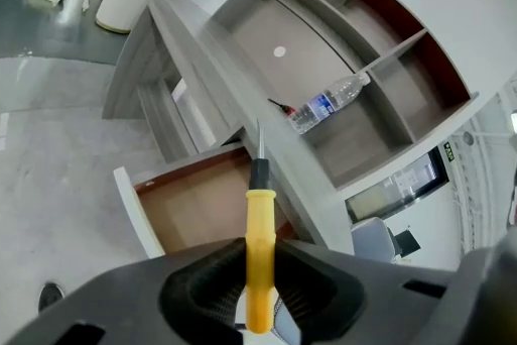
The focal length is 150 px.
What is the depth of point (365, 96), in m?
0.43
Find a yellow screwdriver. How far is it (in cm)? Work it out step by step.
Position in the image: (259, 236)
Endpoints: (246, 231), (275, 231)
Size in pixels = 275 - 246 = 29 px
True size ≈ 2.0 cm
Distance = focal length × true size / size in pixels = 150 × 2.0 / 29 = 10.3 cm
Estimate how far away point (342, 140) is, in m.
0.49
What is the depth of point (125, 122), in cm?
71.0
